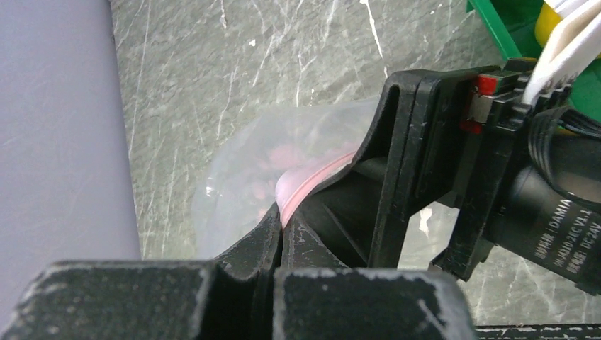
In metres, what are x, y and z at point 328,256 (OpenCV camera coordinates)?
(0.008, 0.023, 0.083)

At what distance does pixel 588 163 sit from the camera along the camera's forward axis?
0.347 feet

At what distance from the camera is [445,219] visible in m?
0.349

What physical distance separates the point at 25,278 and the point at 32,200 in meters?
0.114

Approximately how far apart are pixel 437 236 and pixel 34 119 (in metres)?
0.632

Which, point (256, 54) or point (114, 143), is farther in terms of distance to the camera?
point (114, 143)

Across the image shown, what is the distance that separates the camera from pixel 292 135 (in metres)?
0.438

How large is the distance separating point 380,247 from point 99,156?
0.616 meters

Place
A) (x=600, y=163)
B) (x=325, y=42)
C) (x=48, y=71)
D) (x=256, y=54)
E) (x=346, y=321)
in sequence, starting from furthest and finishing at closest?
(x=48, y=71), (x=256, y=54), (x=325, y=42), (x=600, y=163), (x=346, y=321)

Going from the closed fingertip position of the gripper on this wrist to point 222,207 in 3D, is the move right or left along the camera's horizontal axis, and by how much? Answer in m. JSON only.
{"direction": "left", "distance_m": 0.117}

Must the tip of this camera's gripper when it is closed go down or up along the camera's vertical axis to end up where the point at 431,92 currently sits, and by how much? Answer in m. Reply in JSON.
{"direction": "up", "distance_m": 0.041}

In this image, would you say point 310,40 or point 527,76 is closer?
point 527,76

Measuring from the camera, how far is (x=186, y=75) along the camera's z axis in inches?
21.21

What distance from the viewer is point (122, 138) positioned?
2.004 feet

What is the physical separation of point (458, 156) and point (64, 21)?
74.7 cm

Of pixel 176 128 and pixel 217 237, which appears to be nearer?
pixel 217 237

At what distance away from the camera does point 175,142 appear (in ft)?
1.782

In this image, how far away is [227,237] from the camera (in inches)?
18.89

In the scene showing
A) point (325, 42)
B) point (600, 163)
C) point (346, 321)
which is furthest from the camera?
point (325, 42)

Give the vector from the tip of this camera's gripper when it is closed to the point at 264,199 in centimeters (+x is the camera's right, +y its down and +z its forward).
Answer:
(-4.5, 2.3, 30.1)

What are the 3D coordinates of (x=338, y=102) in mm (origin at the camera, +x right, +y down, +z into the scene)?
(52, -94, 412)

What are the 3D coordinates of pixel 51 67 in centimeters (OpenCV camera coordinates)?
(-44.2, -18.6, 53.8)

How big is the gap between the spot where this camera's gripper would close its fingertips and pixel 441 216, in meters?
0.266

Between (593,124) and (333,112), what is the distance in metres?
0.310

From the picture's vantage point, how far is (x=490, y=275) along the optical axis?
12.91 inches

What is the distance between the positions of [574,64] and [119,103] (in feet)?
2.344

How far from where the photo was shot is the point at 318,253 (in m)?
0.086
